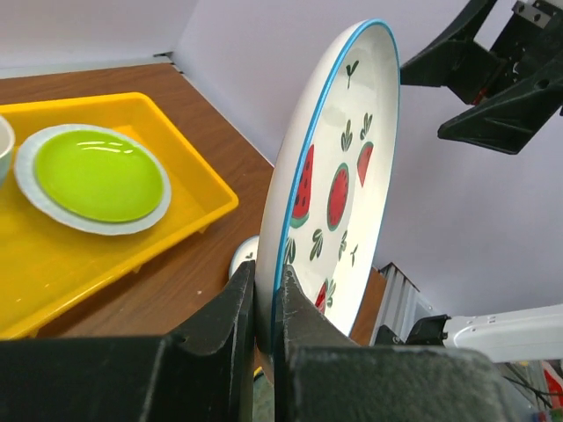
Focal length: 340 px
Where along the depth axis is the large watermelon plate near (341, 170), counting from the camera? Tell me briefly. -> Depth: 203 mm.
Where along the depth axis is the yellow tray near (54, 265), counting from the camera? Tell me briefly. -> Depth: 381 mm.
Where along the depth axis is the lime-green plate near (97, 176), counting from the camera? Tell me briefly. -> Depth: 445 mm.
Where along the depth axis is the spot at pixel (440, 257), counting from the camera? Tell me briefly. -> Depth: 777 mm.
